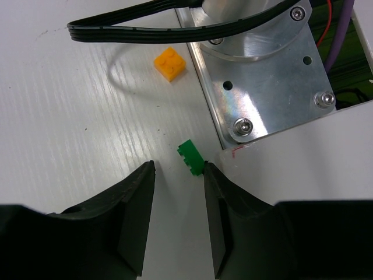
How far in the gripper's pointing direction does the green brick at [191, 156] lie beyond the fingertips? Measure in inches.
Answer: 0.4 in
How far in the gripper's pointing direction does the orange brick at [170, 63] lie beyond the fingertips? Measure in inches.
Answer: 2.3 in
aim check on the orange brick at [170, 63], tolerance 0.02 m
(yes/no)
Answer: No
